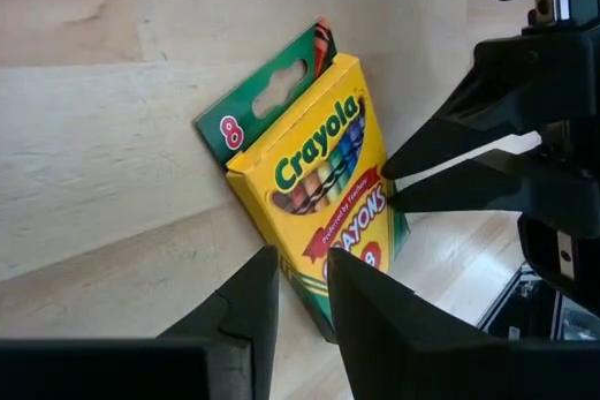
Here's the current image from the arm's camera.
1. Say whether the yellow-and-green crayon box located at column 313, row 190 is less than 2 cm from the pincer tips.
no
